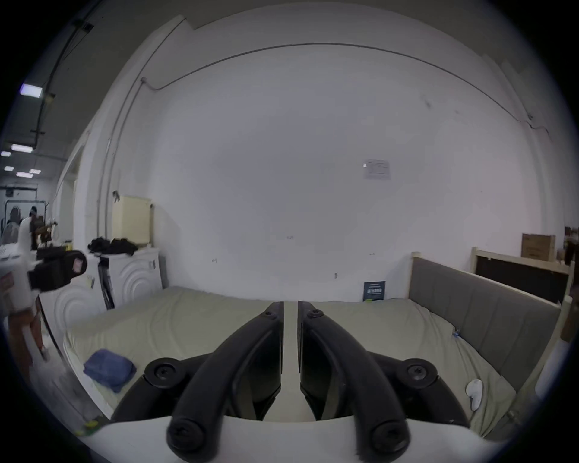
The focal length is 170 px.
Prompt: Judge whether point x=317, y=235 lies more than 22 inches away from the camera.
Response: Yep.

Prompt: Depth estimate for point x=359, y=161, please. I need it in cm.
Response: It's roughly 116.9 centimetres from the lens.

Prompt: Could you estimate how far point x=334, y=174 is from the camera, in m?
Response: 1.199 metres or so.

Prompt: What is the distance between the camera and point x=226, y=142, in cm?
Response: Depth: 131.6 centimetres.

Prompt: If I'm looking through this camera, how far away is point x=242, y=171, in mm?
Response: Close to 1297 millimetres.

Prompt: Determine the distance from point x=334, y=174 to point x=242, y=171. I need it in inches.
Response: That's roughly 28.5 inches.

